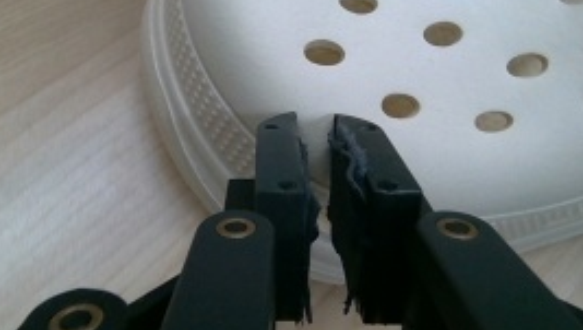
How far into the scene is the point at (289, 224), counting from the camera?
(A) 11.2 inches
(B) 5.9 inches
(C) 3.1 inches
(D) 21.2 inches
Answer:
C
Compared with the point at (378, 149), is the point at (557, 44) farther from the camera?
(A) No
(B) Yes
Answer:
B
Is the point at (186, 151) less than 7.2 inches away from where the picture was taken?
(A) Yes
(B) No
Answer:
A
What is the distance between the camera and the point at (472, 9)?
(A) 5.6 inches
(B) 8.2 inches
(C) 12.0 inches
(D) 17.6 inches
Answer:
A
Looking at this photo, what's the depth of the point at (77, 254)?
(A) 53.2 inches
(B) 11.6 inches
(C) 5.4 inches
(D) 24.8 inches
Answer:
C
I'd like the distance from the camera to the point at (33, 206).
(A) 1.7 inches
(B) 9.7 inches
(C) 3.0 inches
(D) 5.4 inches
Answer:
D
